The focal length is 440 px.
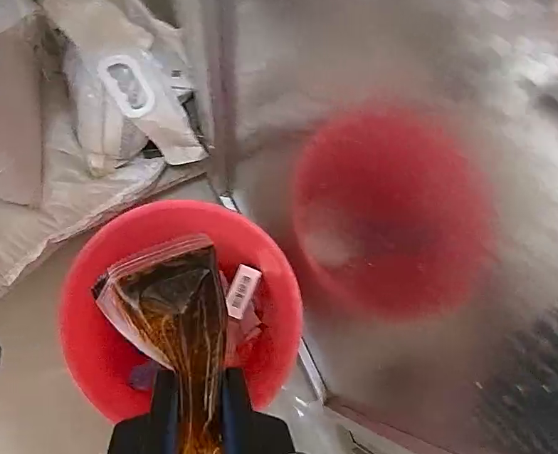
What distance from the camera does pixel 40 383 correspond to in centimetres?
54.8

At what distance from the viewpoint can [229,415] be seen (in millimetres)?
95

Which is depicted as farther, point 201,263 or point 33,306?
point 33,306

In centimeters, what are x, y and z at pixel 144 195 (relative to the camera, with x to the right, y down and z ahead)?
(-16.9, -4.1, 53.2)

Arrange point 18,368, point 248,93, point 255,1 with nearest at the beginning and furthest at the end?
point 255,1 < point 248,93 < point 18,368

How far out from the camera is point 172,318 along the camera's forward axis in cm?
11.7

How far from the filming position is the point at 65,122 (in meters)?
0.475

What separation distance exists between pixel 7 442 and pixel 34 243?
339 millimetres

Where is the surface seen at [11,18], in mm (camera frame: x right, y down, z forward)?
(-203, -175, 270)

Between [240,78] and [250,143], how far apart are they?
0.255 ft

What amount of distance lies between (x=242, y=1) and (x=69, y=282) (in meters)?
0.283

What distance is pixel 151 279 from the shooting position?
122 mm

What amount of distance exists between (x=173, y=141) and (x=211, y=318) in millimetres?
385

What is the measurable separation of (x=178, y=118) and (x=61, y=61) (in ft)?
0.500

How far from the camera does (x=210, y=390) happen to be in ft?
0.361

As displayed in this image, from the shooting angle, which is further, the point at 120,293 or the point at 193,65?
the point at 193,65

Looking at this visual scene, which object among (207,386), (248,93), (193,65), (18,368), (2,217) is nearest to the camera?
(207,386)

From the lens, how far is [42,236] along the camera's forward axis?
1.548ft

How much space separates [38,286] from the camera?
23.16 inches

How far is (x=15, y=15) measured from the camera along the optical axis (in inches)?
10.78

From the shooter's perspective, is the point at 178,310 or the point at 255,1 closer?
the point at 178,310

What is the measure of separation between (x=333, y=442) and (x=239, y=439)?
0.535 m

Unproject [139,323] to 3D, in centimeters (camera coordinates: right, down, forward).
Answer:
(-3.9, 2.7, 11.5)
